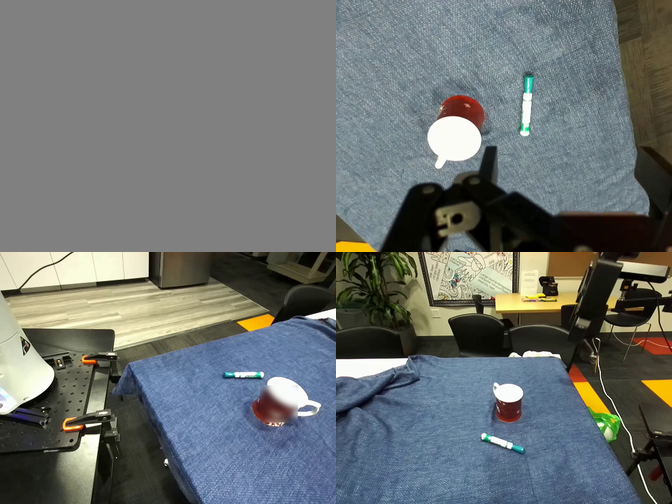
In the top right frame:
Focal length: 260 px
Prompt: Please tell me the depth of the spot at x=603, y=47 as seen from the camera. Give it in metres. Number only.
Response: 0.473

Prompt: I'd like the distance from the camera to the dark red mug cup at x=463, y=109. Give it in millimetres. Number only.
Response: 470

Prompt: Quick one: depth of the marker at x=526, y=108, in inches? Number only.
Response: 20.1

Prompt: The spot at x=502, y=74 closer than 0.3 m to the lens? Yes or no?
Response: no

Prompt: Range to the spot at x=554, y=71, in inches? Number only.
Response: 19.4

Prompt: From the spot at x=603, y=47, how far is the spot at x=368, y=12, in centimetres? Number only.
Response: 41.7

